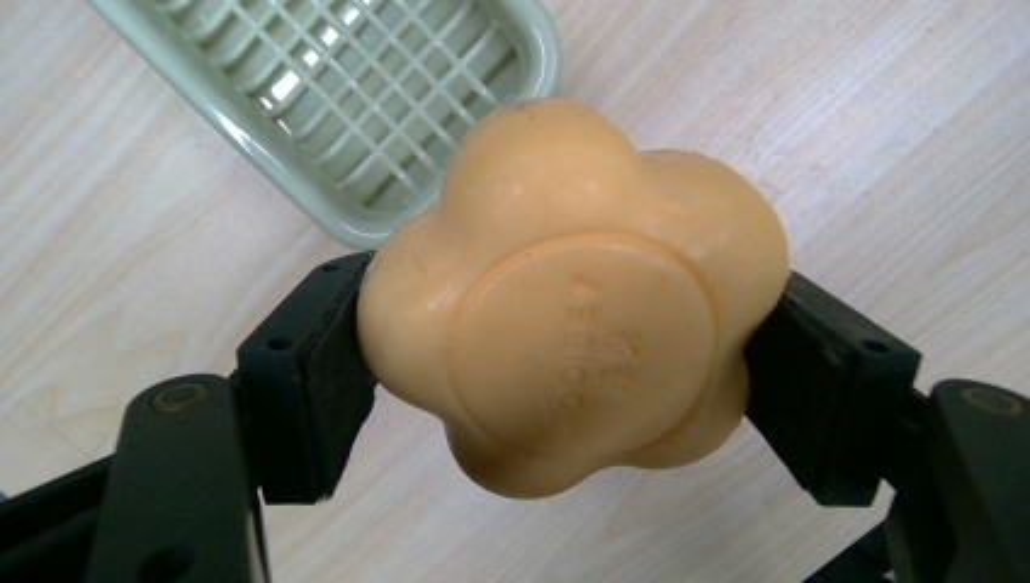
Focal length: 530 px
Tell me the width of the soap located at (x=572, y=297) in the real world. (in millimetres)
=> 65 millimetres
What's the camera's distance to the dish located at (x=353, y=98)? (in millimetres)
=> 169 millimetres
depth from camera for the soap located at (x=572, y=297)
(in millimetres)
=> 72 millimetres
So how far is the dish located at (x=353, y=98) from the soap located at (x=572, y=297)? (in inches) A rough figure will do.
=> 5 inches
